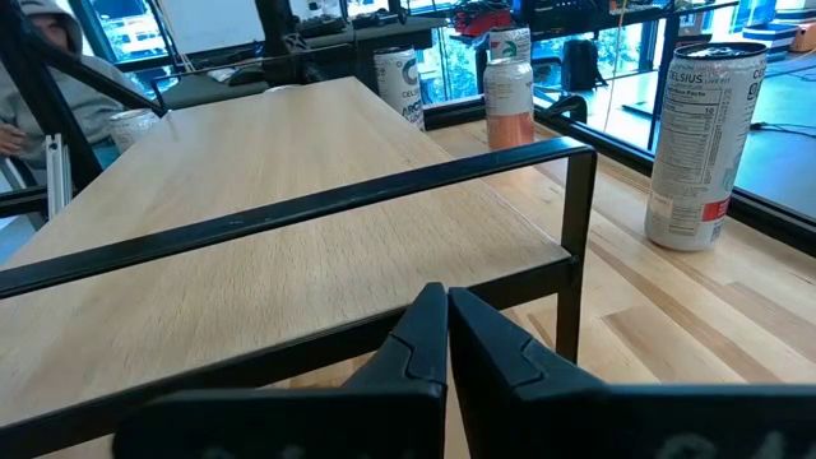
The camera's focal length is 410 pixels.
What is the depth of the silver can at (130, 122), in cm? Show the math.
Physical span ≈ 6.0 cm
Opposite edges: (113, 138), (146, 109)
Span in pixels = √((146 - 113)² + (138 - 109)²) = 44 px
Distance = focal length × physical span / span in pixels = 410 × 6.0 / 44 = 55.9 cm
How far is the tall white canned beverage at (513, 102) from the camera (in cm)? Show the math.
Physical span ≈ 6.1 cm
Opposite edges: (486, 104), (532, 101)
Span in pixels = √((532 - 486)² + (104 - 101)²) = 46 px
Distance = focal length × physical span / span in pixels = 410 × 6.1 / 46 = 54.4 cm
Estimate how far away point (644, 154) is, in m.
0.49
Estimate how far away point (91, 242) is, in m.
0.17
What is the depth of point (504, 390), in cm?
6.1
